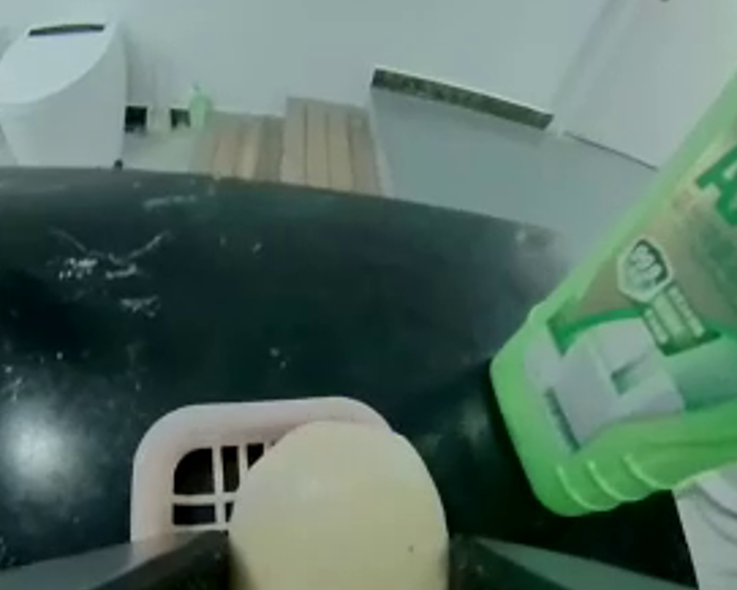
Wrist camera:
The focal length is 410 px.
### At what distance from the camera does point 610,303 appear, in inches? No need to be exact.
4 inches from the camera.

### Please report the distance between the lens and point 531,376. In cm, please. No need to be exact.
About 15 centimeters.

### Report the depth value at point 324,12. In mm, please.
Depth: 1484 millimeters.

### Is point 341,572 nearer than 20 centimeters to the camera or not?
Yes.

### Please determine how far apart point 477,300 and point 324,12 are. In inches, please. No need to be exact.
I get 67 inches.

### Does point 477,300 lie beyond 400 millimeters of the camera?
No.

